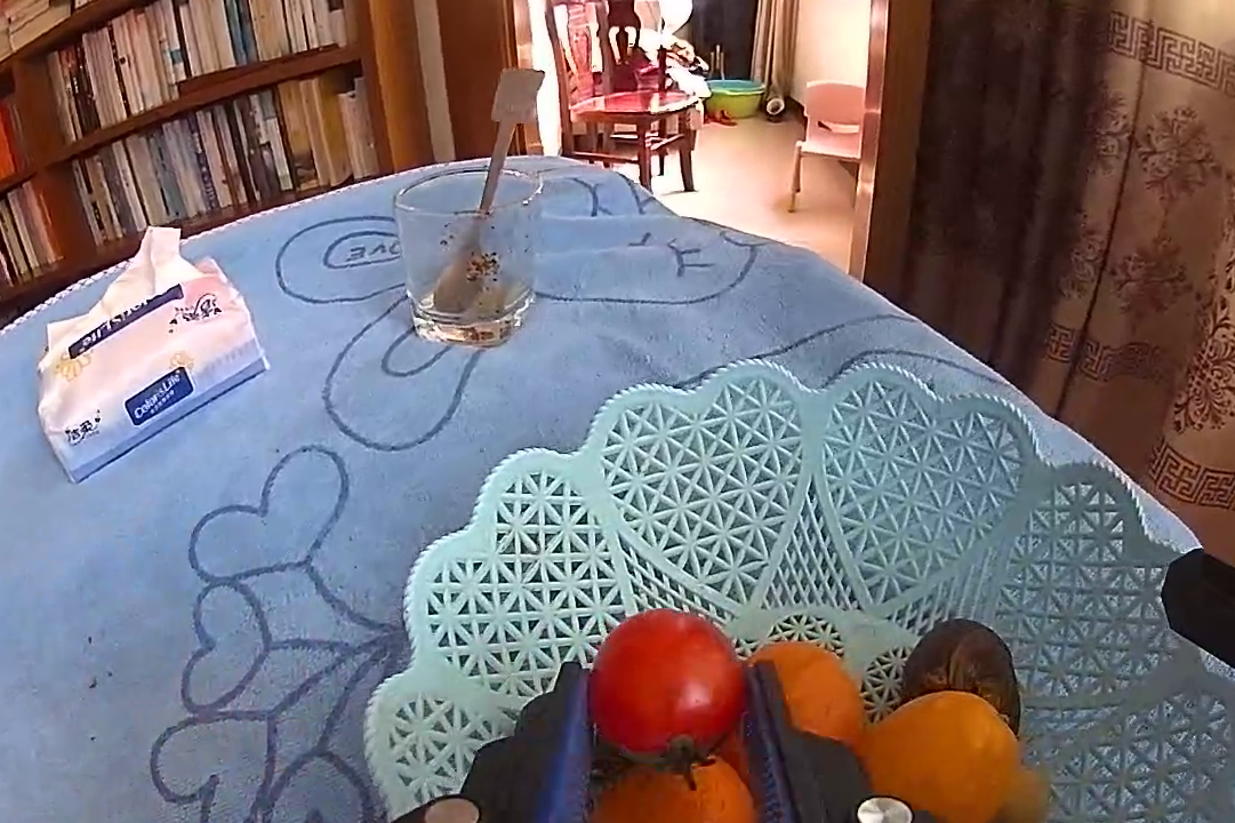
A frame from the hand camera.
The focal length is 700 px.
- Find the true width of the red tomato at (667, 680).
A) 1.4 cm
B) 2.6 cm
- B) 2.6 cm
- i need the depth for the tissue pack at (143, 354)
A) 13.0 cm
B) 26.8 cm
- B) 26.8 cm
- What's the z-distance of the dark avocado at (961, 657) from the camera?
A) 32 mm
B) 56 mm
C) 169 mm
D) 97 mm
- C) 169 mm
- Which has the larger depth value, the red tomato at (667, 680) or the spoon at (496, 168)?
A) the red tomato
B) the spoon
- B) the spoon
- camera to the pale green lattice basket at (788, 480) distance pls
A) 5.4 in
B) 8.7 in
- B) 8.7 in
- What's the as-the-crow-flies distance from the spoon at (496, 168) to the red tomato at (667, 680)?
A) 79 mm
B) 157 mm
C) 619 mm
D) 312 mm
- D) 312 mm
